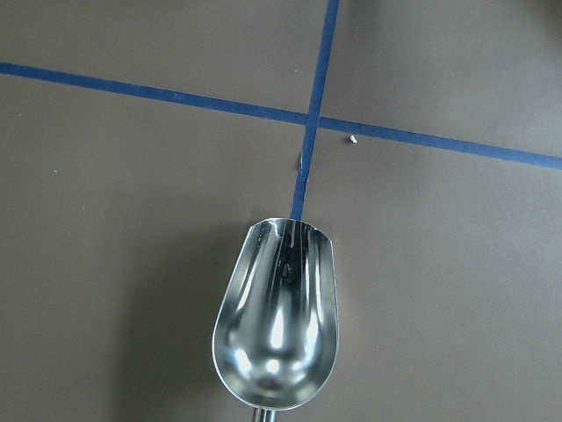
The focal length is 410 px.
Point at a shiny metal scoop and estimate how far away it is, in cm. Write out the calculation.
Position in the image: (276, 327)
Edges: (217, 319), (336, 319)
Size in pixels = 336 - 217 = 119 px
True size: about 9.7 cm
Depth = focal length * true size / size in pixels = 410 * 9.7 / 119 = 33.4 cm
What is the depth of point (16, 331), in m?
0.35
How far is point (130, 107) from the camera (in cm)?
35.7
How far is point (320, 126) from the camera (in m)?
0.36
